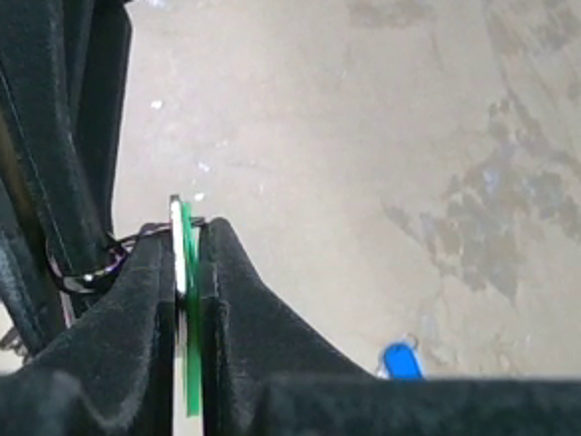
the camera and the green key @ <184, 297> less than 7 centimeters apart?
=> no
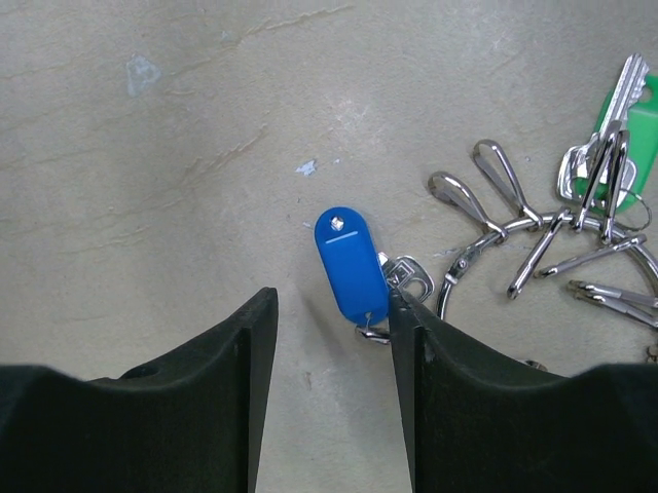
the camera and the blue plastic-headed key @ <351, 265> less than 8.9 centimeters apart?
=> no
